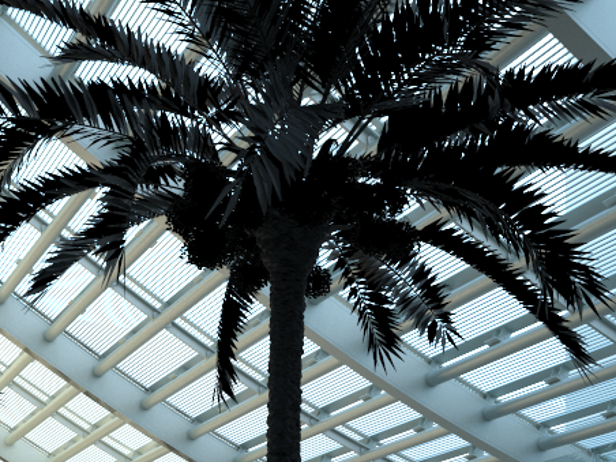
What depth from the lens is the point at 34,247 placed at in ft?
57.1

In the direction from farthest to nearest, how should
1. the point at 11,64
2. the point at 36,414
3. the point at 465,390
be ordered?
1. the point at 36,414
2. the point at 465,390
3. the point at 11,64

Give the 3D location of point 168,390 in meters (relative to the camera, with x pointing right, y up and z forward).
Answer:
(-2.23, -2.46, 18.98)

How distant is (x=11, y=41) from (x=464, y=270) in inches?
222

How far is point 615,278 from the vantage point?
12879 millimetres

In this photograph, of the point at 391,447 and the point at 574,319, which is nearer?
the point at 574,319

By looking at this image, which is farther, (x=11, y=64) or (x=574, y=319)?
(x=11, y=64)

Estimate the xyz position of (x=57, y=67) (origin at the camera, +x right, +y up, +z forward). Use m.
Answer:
(-2.73, 1.71, 13.99)

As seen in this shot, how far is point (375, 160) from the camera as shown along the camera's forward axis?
940 centimetres

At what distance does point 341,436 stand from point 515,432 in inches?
131

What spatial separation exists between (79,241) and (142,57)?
6.48 ft

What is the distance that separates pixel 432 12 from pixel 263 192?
6.91ft

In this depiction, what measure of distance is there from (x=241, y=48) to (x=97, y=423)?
15.9 m

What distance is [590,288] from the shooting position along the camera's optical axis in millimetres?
9116

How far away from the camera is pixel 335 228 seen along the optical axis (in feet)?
28.4

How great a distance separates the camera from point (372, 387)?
17.0m

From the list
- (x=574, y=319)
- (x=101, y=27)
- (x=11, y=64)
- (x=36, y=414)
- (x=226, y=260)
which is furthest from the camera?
(x=36, y=414)

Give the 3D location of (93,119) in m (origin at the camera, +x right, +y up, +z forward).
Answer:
(-1.38, 0.69, 8.17)

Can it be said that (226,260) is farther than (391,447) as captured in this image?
No

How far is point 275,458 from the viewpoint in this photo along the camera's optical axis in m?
7.89

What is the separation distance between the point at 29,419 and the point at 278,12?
17.0 meters

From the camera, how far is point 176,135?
7666 mm

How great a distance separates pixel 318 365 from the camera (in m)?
16.3
